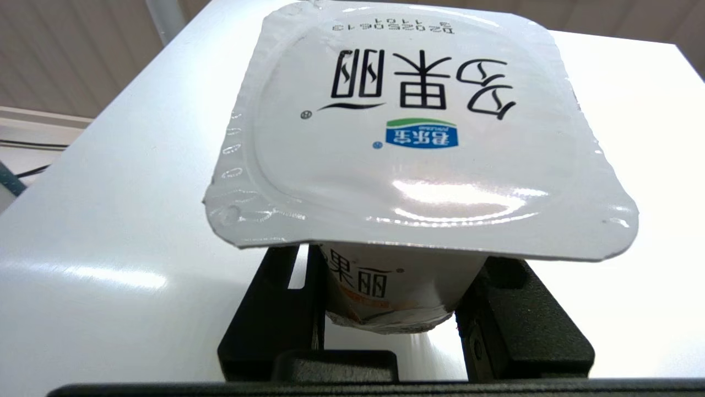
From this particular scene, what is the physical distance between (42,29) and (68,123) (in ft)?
0.80

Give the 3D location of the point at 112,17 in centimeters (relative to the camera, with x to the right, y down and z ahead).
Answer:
(-41.5, -31.6, 61.7)

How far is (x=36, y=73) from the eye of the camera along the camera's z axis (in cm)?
73.6

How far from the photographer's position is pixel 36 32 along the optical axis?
664 millimetres

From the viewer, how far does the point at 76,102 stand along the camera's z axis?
789 millimetres

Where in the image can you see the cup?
(418, 127)

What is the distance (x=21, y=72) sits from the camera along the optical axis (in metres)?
0.74

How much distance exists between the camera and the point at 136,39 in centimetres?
64.7

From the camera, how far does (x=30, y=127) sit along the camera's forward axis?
2.765ft

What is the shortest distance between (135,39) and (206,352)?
703mm

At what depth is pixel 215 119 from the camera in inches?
8.65

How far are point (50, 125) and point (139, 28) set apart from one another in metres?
0.42

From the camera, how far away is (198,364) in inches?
5.38

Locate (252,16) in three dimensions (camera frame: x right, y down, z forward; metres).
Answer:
(-0.081, -0.149, 0.289)
